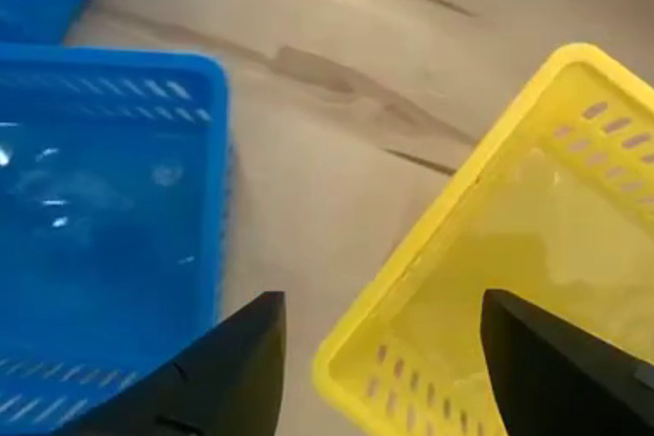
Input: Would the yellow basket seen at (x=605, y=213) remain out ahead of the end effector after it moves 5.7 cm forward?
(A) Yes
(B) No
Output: (A) Yes
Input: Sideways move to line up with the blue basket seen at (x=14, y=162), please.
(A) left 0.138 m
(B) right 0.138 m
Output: (A) left 0.138 m
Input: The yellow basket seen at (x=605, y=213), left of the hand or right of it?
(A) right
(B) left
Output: (A) right
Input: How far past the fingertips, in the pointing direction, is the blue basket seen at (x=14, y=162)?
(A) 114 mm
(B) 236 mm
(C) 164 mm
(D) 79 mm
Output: (A) 114 mm
